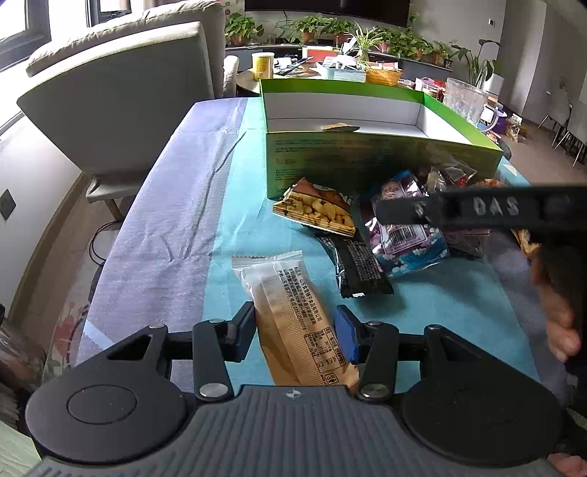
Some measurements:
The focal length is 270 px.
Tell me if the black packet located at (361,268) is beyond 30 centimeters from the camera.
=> nope
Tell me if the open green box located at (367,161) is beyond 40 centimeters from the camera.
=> nope
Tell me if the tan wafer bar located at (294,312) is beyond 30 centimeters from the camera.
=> nope
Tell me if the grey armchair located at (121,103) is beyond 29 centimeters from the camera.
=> yep
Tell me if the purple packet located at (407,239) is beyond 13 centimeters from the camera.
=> yep
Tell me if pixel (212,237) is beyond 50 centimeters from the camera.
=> nope
